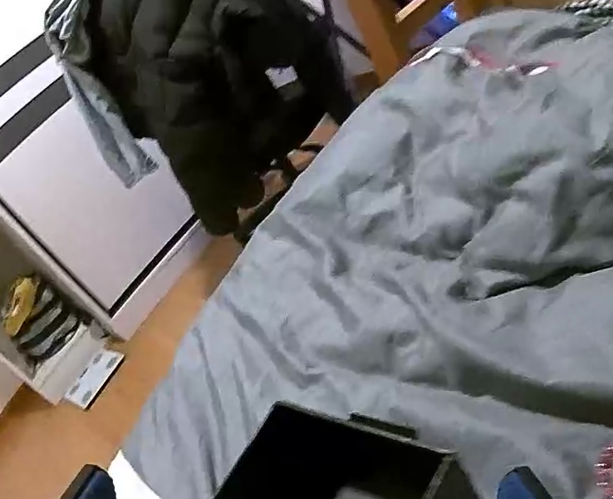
measured distance the surface at (389, 57) to the surface at (178, 465): 53 cm
camera range to the surface at (389, 57): 63 cm
more remote of the surface at (317, 190) and the surface at (41, 281): the surface at (41, 281)
camera-to-surface at (270, 289) distance: 46 cm
z offset the surface at (167, 102) from the surface at (178, 465): 89 cm
camera-to-surface at (72, 439) distance: 164 cm
